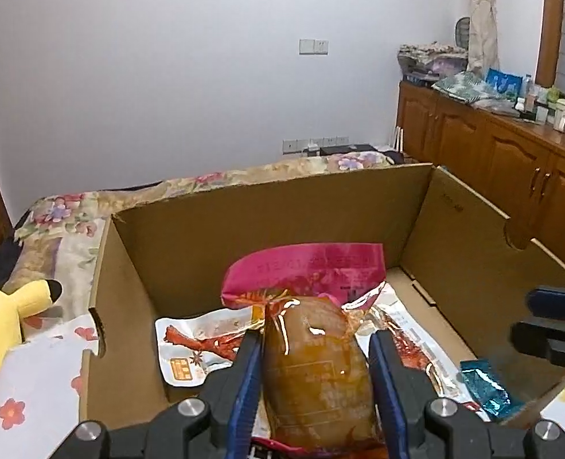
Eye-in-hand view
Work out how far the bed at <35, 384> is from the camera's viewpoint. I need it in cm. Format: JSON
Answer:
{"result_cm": 25.2}
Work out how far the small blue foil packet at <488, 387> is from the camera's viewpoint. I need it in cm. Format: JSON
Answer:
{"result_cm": 22.6}
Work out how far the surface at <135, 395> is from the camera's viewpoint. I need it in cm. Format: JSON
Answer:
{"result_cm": 18.9}
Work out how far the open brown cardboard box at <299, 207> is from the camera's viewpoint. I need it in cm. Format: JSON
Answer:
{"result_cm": 30.7}
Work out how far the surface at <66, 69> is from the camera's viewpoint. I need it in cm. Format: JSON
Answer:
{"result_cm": 146.6}
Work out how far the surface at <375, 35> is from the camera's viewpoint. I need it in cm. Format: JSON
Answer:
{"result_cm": 182.1}
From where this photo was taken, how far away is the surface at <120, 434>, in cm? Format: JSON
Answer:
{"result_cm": 7.0}
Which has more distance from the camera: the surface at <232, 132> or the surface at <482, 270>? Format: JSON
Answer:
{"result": "surface at <232, 132>"}
